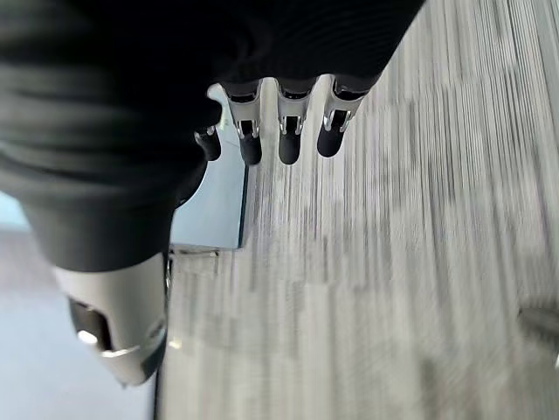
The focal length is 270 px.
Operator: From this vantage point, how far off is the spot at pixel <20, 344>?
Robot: 0.913 meters
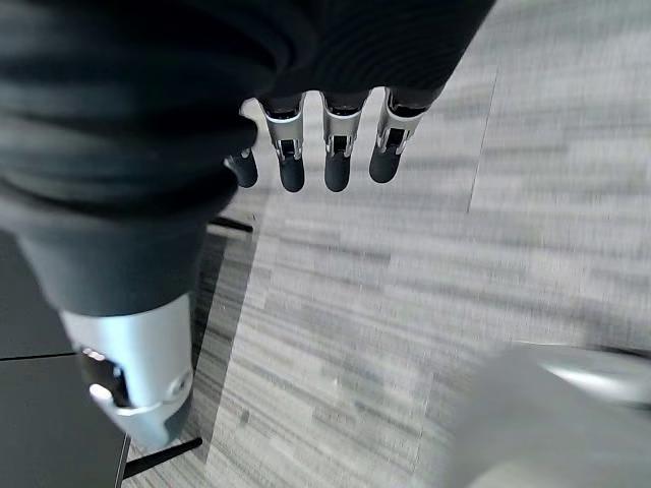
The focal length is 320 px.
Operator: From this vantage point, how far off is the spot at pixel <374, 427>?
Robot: 0.690 meters
